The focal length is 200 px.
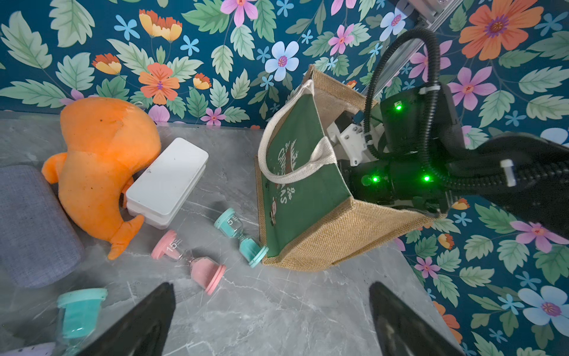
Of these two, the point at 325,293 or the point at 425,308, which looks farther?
the point at 425,308

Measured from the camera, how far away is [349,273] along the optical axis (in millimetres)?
452

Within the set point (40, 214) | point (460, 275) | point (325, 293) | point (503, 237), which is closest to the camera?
point (40, 214)

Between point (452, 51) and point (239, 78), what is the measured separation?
0.524 m

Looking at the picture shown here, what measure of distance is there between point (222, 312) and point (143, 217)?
18.0 cm

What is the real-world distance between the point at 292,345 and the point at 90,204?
13.98 inches

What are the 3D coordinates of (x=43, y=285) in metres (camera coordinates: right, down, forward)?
(-0.259, 0.112, 0.222)

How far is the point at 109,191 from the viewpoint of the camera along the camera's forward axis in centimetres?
27.4

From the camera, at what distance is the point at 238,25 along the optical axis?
1.180ft

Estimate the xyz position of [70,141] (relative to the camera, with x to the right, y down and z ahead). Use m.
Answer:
(-0.279, -0.048, 0.272)

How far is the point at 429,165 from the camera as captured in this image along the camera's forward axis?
19.6 centimetres

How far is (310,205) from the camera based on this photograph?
0.897 ft

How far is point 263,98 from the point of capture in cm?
51.2

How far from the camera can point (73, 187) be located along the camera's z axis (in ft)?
0.839

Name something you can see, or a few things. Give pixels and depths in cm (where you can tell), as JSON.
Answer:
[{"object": "pink hourglass", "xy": [190, 258], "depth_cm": 32.3}, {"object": "white box", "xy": [169, 178], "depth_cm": 32.0}, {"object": "orange plush toy", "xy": [101, 160], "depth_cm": 27.4}, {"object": "grey cushion", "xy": [28, 225]}, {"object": "canvas bag", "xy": [332, 240], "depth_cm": 29.1}]

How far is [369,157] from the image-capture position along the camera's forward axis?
0.906 feet

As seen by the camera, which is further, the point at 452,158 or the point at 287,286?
the point at 287,286

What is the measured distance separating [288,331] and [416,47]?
706 mm
